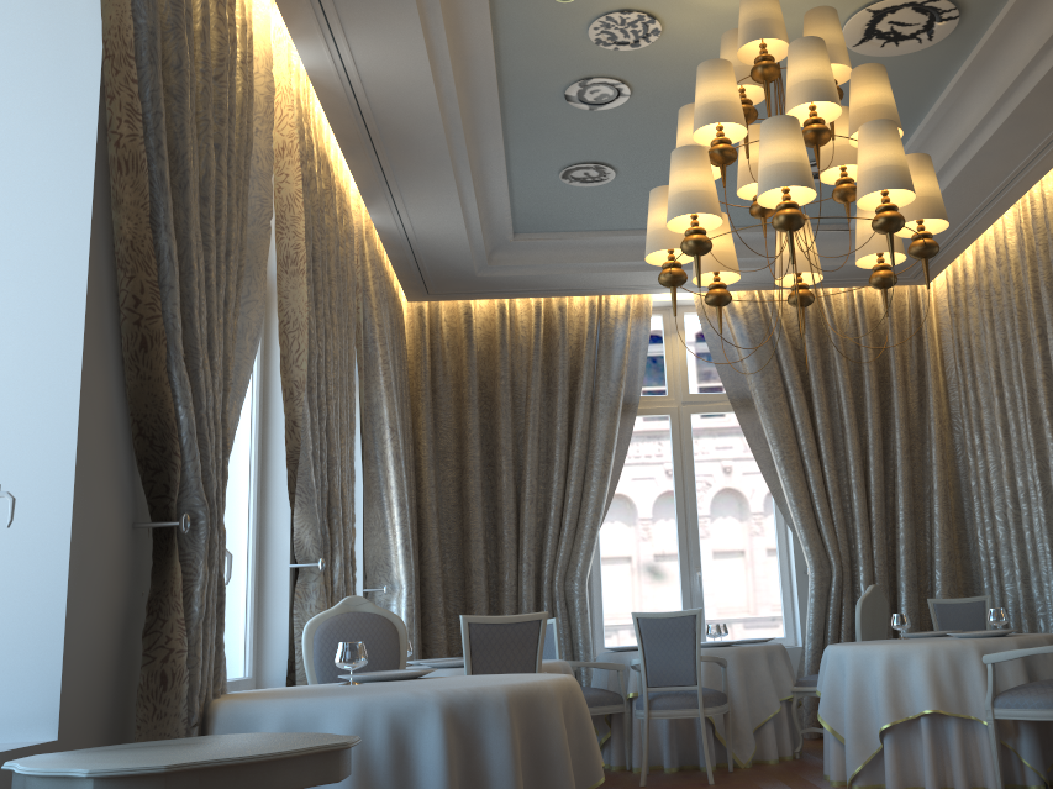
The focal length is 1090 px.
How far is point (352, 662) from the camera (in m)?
4.312
